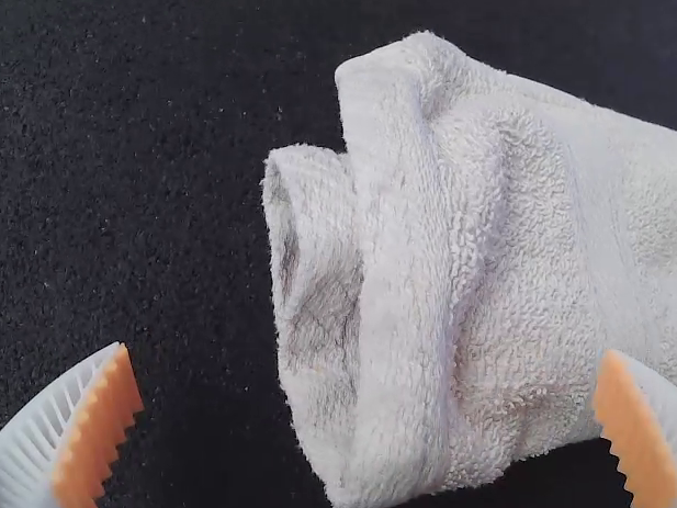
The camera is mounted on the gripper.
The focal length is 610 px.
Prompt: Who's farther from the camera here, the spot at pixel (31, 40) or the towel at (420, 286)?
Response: the spot at pixel (31, 40)

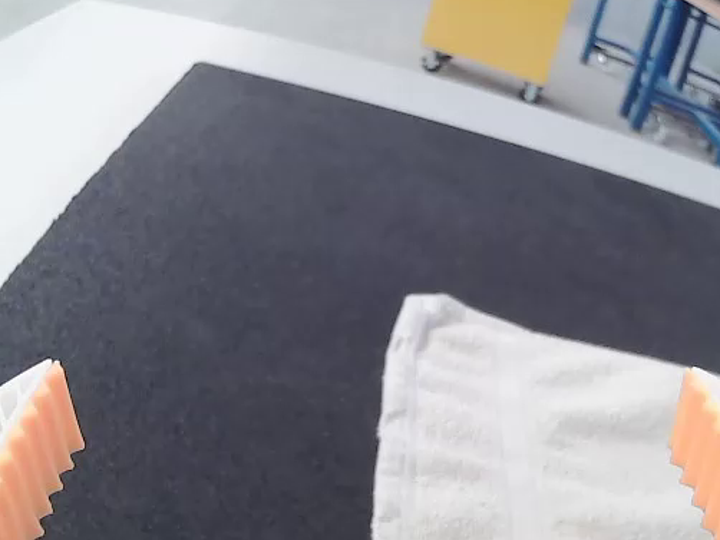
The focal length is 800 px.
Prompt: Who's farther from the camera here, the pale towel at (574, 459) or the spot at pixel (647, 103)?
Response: the spot at pixel (647, 103)

